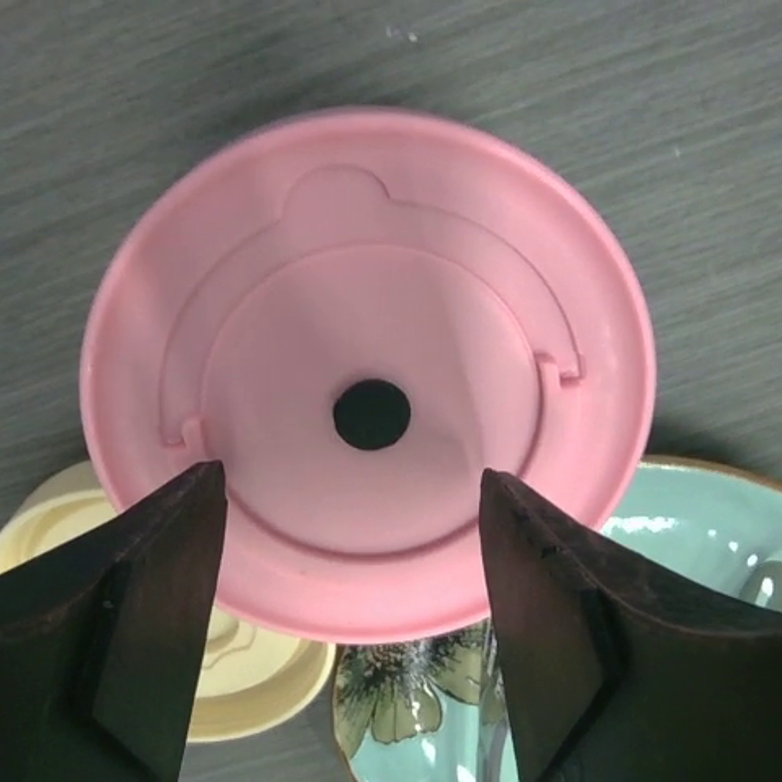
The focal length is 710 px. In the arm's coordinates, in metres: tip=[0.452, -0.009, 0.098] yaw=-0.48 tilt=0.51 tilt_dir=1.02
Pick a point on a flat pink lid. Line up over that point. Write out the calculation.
Flat pink lid: at (369, 326)
Going straight down, the gripper lands at: (348, 464)
Error right in the image: about 0.004 m
Error up in the image: about 0.031 m
Image right, in the arm's axes = (cos(yaw), sin(yaw)) = (cos(-0.48), sin(-0.48)) = (0.887, -0.462)
Image up, in the arm's axes = (-sin(yaw), cos(yaw)) = (0.462, 0.887)
Move = error right * image right + error up * image up = 0.004 * (0.887, -0.462) + 0.031 * (0.462, 0.887) = (0.018, 0.026) m
New position = tip + move = (0.452, -0.009) + (0.018, 0.026) = (0.470, 0.017) m
Length of the move = sqrt(0.018^2 + 0.026^2) = 0.032 m
Lined up before moving (within 0.02 m)? 0.032 >= 0.02, so no
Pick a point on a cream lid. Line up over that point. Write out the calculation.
Cream lid: at (233, 693)
Going straight down, the gripper lands at: (348, 464)
Error right in the image: about -0.041 m
Error up in the image: about -0.124 m
Image right, in the arm's axes = (cos(yaw), sin(yaw)) = (cos(-0.48), sin(-0.48)) = (0.887, -0.462)
Image up, in the arm's axes = (-sin(yaw), cos(yaw)) = (0.462, 0.887)
Move = error right * image right + error up * image up = -0.041 * (0.887, -0.462) + (-0.124) * (0.462, 0.887) = (-0.094, -0.091) m
New position = tip + move = (0.452, -0.009) + (-0.094, -0.091) = (0.358, -0.100) m
Length of the move = sqrt((-0.094)^2 + (-0.091)^2) = 0.131 m
Lined up before moving (within 0.02 m)? 0.131 >= 0.02, so no
